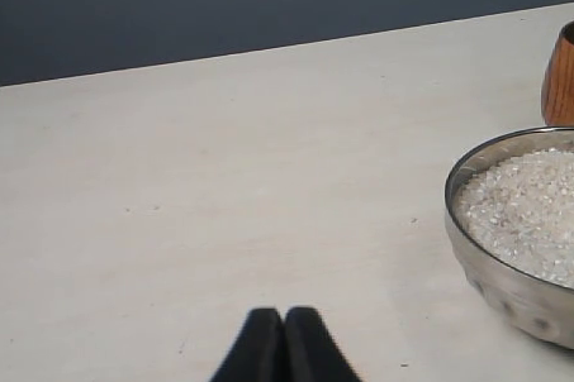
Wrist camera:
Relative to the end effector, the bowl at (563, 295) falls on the right.
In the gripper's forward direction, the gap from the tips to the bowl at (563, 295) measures 0.13 metres.
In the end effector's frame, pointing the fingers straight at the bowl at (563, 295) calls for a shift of 0.12 metres right and 0.06 metres down.
